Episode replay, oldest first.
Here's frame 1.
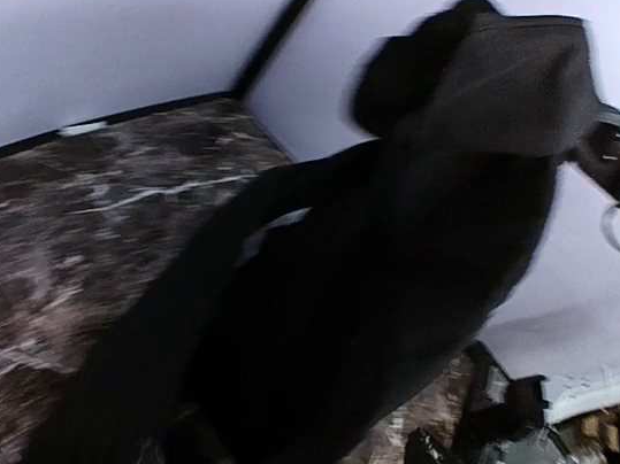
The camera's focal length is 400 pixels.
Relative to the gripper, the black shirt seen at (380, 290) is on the right.
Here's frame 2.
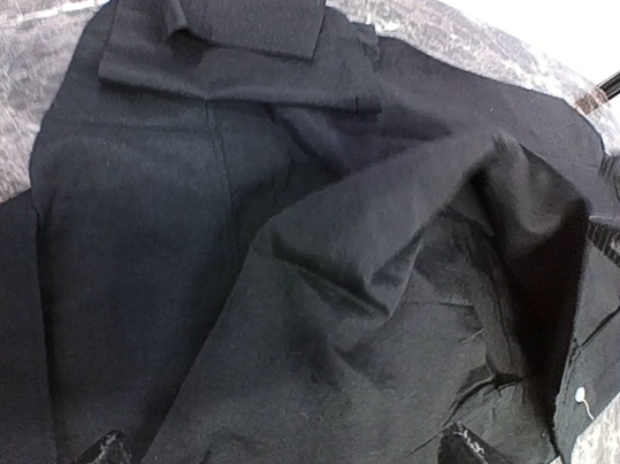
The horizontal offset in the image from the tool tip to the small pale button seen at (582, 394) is 25.6 centimetres right.
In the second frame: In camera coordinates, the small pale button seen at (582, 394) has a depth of 24.8 centimetres.
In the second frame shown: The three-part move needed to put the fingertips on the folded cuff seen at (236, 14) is 2.9 centimetres left, 13.0 centimetres up and 19.2 centimetres forward.
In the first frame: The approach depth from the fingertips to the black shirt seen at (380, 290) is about 15.5 centimetres.
